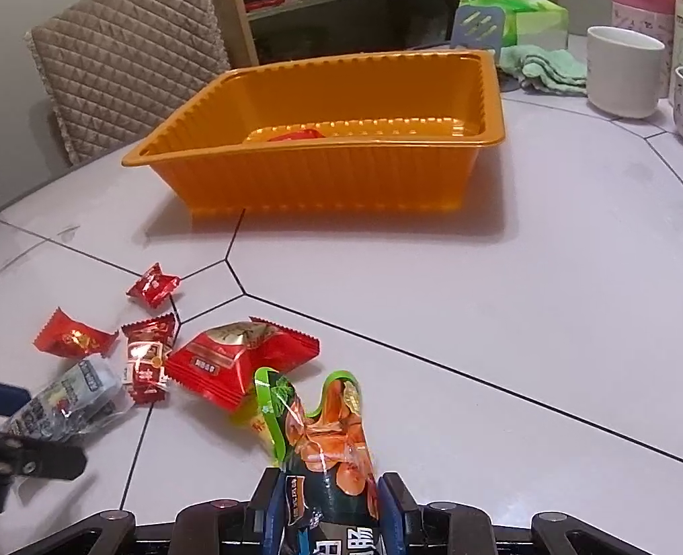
### What's the distance from my viewpoint to pixel (x=130, y=311)? Tell me briefly.
It's roughly 32.5 cm from the lens.

### pixel (x=327, y=505) further than 6 cm from cam
(yes/no)
yes

### Okay, how far behind pixel (x=473, y=494) does pixel (x=183, y=134) sit? Tell me briefly.
It's 22.6 cm deeper.

### I'd like the distance from the camera to pixel (x=54, y=388). Tell me briefly.
The camera is 24.1 cm from pixel (x=54, y=388).

### How far does pixel (x=183, y=134) sit from pixel (x=563, y=407)? Tell me briefly.
They're about 36.7 cm apart.

### In this picture, how far from the camera is pixel (x=56, y=504)? Tell me briefly.
21.4 cm from the camera.

### Estimate the distance from the camera to pixel (x=563, y=407). Tell me briefly.
Estimated at 21.8 cm.

